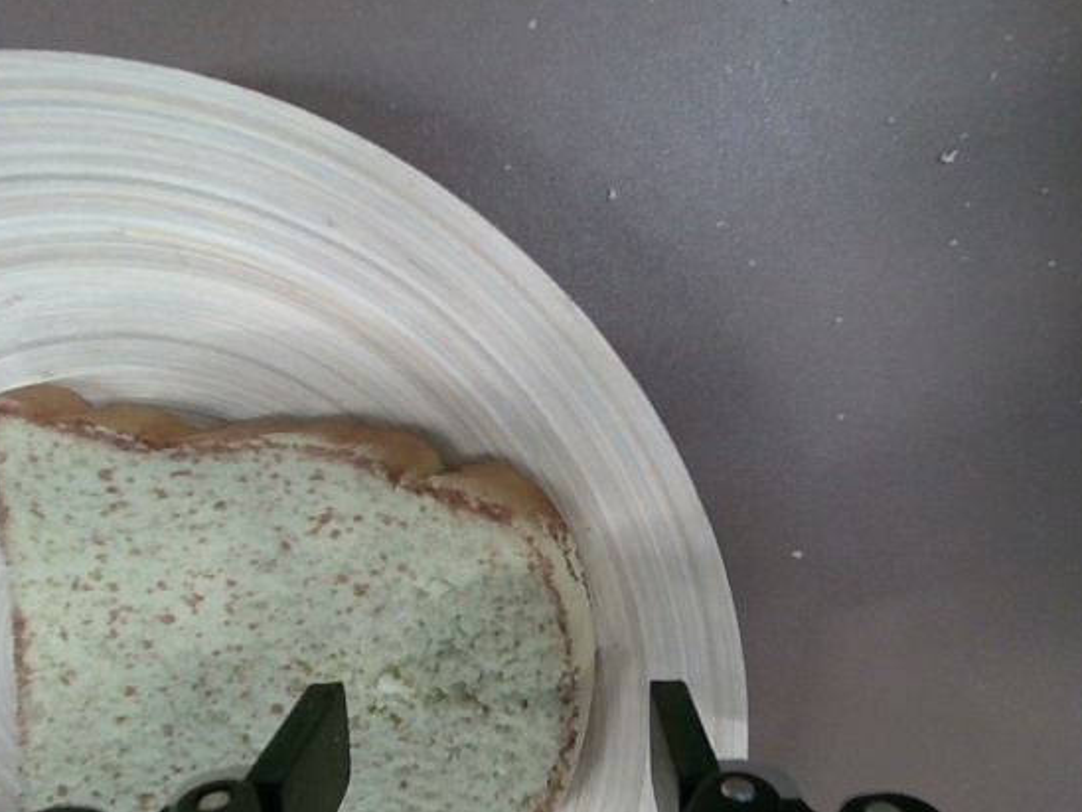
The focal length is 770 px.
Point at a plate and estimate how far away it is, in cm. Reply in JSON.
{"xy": [305, 253], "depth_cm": 16.1}
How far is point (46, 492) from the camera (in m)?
0.17
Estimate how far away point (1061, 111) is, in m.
0.18
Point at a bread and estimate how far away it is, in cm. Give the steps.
Location: (265, 591)
Opposite edges: (12, 601), (593, 670)
Span in pixels = √((593 - 12)² + (670 - 601)²) = 585 px
Actual span ≈ 13.8 cm
Distance from the camera = focal length × actual span / span in pixels = 770 × 13.8 / 585 = 18.2 cm
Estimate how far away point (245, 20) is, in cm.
18.2
